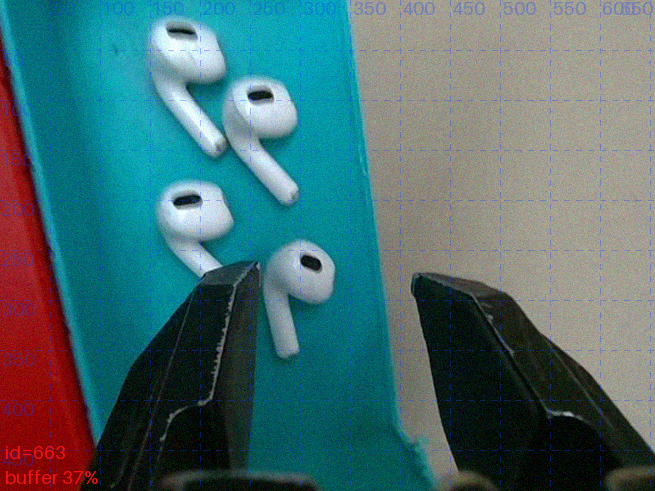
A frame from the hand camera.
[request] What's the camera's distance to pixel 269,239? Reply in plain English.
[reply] Estimated at 0.134 meters.
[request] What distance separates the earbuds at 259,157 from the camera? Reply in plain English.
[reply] I'd estimate 0.128 meters.
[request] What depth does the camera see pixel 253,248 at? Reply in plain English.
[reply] The camera is 0.133 meters from pixel 253,248.
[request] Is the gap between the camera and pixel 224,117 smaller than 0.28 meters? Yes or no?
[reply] yes
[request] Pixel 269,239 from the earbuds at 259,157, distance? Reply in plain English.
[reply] Best guess: 0.022 meters.
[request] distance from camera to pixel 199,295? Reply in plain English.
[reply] Looks like 0.078 meters.
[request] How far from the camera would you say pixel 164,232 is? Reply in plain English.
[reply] Estimated at 0.121 meters.
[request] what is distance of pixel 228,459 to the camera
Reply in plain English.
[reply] Depth: 0.063 meters.
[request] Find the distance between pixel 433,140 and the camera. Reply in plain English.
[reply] It's about 0.137 meters away.
